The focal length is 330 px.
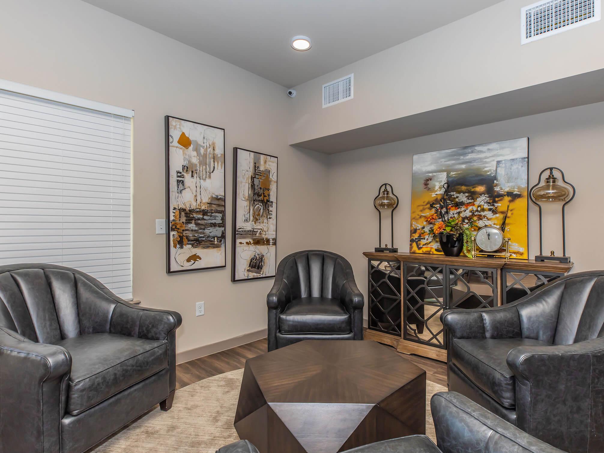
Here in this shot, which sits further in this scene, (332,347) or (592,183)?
(592,183)

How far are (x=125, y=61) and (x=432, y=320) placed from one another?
131 inches

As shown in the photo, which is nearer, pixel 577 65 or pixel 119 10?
pixel 577 65

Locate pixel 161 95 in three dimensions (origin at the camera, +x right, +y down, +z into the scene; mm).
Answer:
(-1191, -1107, 2886)

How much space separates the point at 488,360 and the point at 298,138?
115 inches

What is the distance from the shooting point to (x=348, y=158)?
422 centimetres

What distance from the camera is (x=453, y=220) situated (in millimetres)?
3038

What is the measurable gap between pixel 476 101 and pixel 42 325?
3232 mm

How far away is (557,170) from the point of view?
105 inches

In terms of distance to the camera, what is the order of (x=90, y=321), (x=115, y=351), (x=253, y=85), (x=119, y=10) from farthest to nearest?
(x=253, y=85) > (x=119, y=10) > (x=90, y=321) > (x=115, y=351)

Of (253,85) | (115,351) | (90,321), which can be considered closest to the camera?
(115,351)

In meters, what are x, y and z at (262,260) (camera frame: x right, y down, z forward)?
(-0.42, 0.37, 3.63)

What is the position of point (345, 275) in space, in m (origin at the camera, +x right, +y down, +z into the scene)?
(0.41, 0.46, 3.16)

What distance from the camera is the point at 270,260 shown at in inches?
146

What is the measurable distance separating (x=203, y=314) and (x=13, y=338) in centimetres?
169

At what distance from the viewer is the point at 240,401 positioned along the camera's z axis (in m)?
1.68

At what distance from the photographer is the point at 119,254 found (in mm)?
2665

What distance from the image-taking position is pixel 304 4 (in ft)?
7.98

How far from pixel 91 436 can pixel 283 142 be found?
10.2 ft

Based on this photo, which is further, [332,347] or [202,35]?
[202,35]

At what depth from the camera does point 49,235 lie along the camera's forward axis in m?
2.35

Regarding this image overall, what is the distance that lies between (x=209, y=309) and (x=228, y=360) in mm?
514

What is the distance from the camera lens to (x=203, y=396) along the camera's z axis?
229 cm
